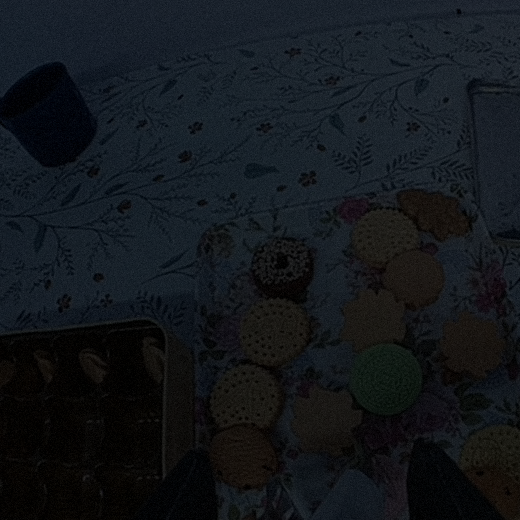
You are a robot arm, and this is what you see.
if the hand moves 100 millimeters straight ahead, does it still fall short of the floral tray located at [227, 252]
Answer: yes
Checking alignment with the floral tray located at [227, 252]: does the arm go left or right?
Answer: left
